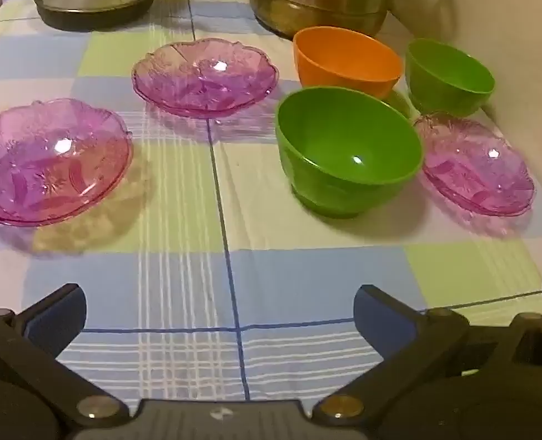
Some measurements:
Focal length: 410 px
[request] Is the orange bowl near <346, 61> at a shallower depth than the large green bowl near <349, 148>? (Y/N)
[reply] N
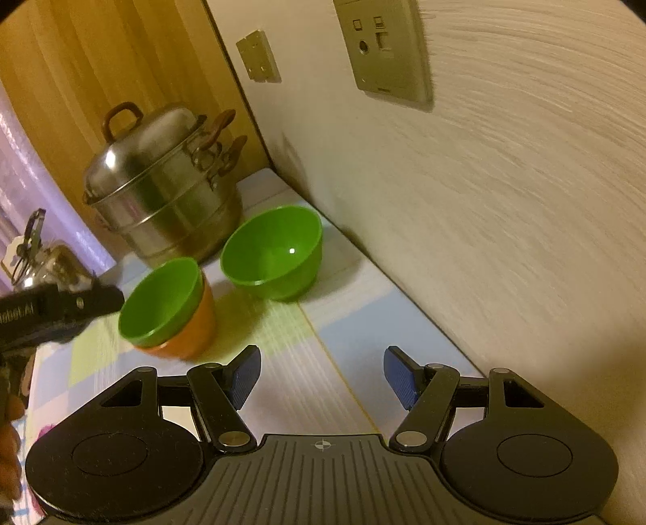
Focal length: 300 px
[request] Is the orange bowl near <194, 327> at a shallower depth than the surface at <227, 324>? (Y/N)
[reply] Y
